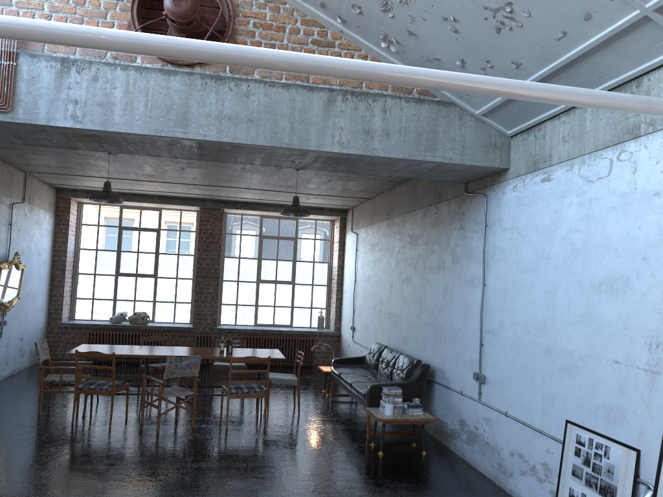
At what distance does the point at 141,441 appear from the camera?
23.2ft

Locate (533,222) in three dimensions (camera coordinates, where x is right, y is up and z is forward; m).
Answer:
(2.03, 0.26, 5.77)

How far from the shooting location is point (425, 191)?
8.90 meters

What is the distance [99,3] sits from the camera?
5654 mm

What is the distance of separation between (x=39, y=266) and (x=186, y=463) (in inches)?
305

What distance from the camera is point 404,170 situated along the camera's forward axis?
22.0ft

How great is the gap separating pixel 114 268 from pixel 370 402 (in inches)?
348

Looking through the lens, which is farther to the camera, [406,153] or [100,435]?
[100,435]

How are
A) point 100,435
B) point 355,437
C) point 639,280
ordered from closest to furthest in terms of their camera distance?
point 639,280
point 100,435
point 355,437

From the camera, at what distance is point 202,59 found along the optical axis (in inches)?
101

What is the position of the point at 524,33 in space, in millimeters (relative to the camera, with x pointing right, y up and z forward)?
(1554, 1732, 4632)

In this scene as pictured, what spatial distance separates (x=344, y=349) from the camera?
13.8 metres

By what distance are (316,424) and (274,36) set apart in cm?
533

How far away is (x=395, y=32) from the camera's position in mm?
5564

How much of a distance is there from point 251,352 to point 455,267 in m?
3.57

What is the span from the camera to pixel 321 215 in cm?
1433

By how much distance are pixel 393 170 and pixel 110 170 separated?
6.04 metres

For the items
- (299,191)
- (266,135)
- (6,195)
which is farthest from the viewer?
(299,191)

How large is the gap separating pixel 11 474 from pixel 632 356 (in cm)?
583

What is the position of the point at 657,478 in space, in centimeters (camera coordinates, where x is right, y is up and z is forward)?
(221, -156, 389)

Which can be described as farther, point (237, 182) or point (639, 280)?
point (237, 182)

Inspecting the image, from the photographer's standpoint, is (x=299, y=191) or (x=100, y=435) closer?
(x=100, y=435)

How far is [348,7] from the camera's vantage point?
18.3 ft
